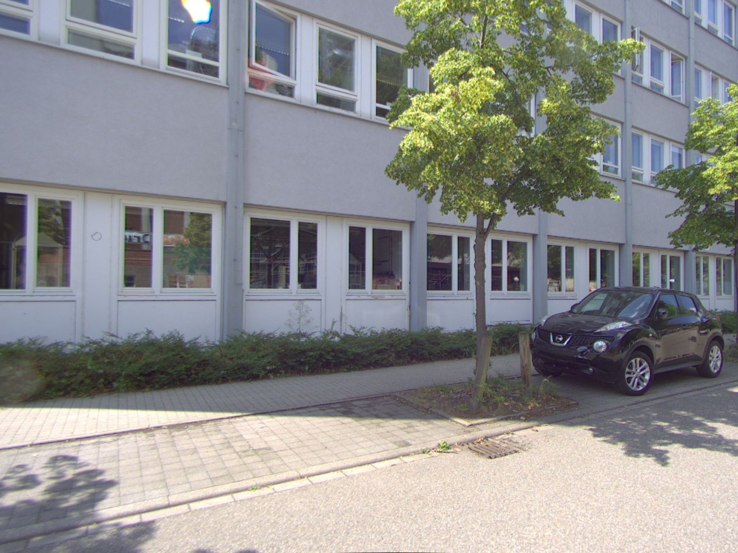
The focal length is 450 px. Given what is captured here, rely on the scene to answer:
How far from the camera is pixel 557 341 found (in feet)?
22.5

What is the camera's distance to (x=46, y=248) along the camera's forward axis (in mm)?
10622

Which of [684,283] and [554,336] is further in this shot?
[684,283]

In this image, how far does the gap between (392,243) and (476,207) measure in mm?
7223

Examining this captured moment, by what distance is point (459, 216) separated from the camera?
5.28m

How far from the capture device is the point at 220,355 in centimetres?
739

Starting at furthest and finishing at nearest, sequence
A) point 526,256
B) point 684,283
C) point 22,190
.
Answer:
point 684,283 > point 526,256 > point 22,190

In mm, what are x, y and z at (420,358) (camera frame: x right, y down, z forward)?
(1058, 1594, 9125)

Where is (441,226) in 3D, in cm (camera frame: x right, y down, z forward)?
(199, -132, 1228)

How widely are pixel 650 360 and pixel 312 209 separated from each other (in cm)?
728

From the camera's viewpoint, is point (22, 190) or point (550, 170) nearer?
point (550, 170)

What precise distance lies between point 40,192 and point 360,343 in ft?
20.0

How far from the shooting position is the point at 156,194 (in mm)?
8968

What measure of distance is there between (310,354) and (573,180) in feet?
16.4

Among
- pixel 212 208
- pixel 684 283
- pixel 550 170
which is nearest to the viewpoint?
pixel 550 170

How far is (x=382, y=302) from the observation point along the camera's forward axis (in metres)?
11.4

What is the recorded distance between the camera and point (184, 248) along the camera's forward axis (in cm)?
1021

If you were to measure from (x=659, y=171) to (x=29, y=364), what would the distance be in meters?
13.3

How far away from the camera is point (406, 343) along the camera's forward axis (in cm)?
919

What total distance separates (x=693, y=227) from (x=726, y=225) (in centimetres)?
75

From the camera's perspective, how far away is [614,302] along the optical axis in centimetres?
847

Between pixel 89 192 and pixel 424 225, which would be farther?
pixel 424 225

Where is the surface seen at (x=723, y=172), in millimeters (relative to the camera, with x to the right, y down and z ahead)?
(7644, -2152, 9347)
